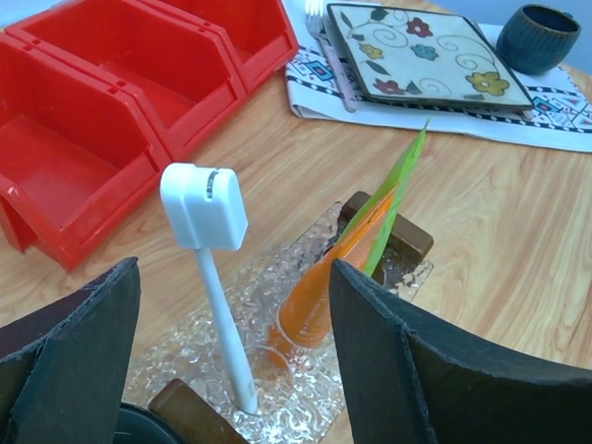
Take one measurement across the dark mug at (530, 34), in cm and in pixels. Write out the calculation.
Real span ≈ 8.5 cm
Opposite edges: (509, 20), (565, 57)
Span in the image = sqrt((565 - 509)^2 + (57 - 20)^2) = 67 px
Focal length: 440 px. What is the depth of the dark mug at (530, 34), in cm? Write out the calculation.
Depth = focal length * real span / span in the image = 440 * 8.5 / 67 = 55.8 cm
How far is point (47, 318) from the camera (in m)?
0.092
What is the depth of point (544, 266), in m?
0.382
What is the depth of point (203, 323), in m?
0.308
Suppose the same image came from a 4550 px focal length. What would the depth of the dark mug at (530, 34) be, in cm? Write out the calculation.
Depth = focal length * real span / span in the image = 4550 * 8.5 / 67 = 577.2 cm
